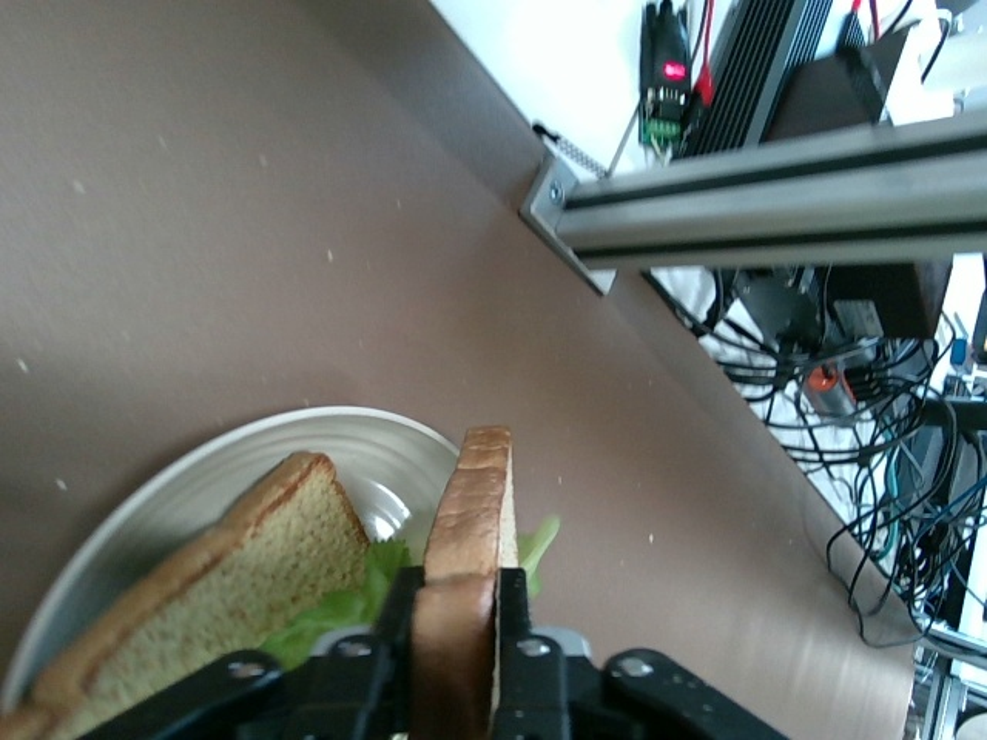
<question>How far to the side of the end effector does the toasted slice at pixel column 289, row 543 lie? Use centimeters.</question>
<answer>left 6.8 cm</answer>
<question>Along the gripper's pointing direction, would the toasted slice at pixel column 289, row 543 lie beyond a 10 cm advance?</question>
<answer>no</answer>
